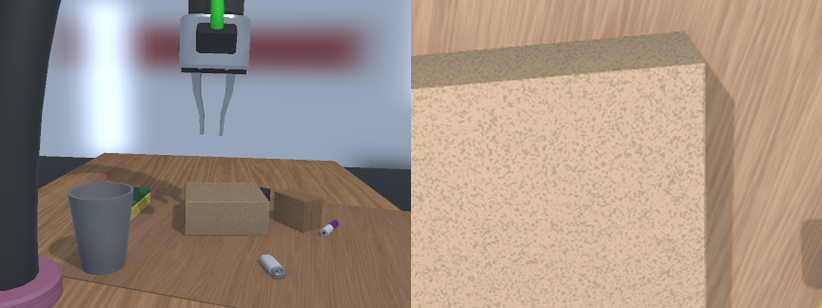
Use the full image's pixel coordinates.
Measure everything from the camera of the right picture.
The box at column 540, row 184 sits twenty centimetres from the camera.
The spot at pixel column 451, row 27 sits twenty-two centimetres from the camera.
The spot at pixel column 440, row 234 sits twenty centimetres from the camera.
The spot at pixel column 602, row 212 sits twenty centimetres from the camera.
